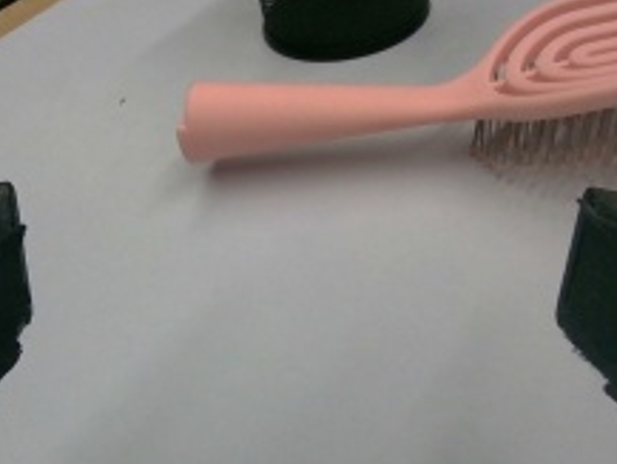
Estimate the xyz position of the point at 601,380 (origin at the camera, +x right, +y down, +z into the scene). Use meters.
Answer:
(0.073, 0.037, 0.162)

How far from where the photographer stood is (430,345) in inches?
6.92

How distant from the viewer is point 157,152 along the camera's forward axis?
265 millimetres

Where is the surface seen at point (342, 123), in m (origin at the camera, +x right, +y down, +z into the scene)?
(0.011, -0.038, 0.221)

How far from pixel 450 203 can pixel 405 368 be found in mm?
68

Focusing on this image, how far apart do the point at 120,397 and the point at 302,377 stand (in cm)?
5.4

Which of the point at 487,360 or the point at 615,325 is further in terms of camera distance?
the point at 487,360

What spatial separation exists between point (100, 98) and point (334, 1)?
125mm

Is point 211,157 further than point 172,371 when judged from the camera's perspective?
Yes

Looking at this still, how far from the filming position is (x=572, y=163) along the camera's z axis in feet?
0.725

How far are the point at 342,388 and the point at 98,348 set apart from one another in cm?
7.9

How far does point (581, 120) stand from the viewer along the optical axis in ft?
0.714

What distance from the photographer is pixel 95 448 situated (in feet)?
0.543

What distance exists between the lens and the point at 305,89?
225 mm

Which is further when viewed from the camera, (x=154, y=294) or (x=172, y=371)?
(x=154, y=294)

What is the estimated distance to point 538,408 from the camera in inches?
6.23

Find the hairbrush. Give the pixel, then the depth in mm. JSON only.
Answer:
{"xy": [561, 61], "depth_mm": 212}

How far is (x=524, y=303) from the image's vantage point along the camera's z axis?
0.182 meters
